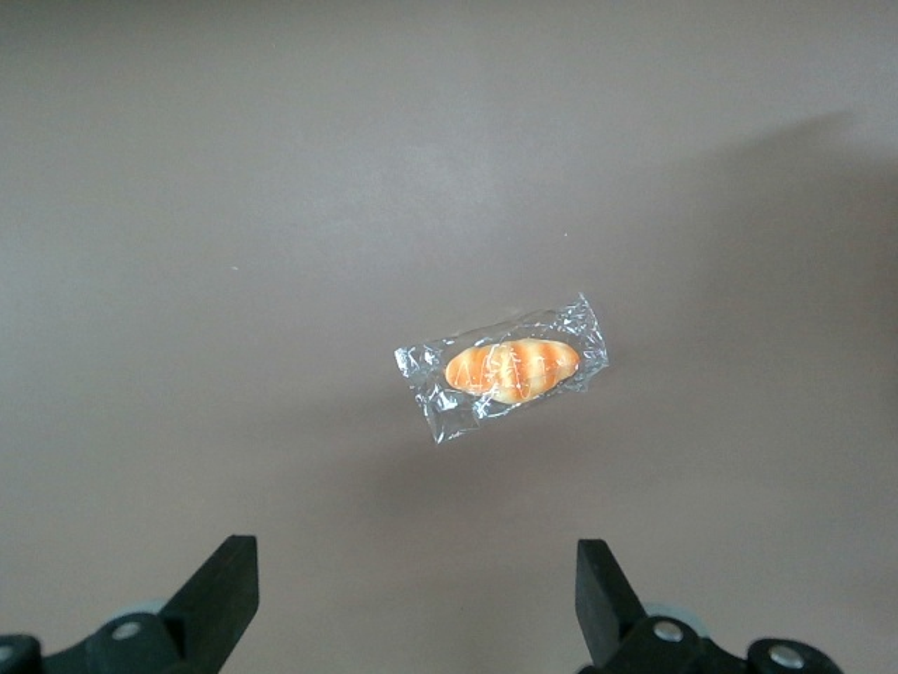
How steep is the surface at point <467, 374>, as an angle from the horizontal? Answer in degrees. 14
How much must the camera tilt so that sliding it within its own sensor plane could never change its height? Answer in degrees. 6
